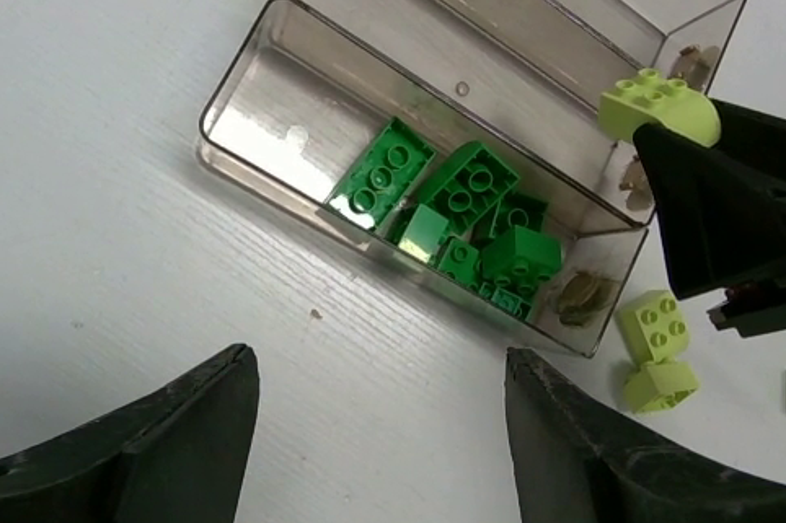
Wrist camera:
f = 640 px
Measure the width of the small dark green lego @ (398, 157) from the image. Around 1.2 in
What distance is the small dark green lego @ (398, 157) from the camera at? Around 14.2 in
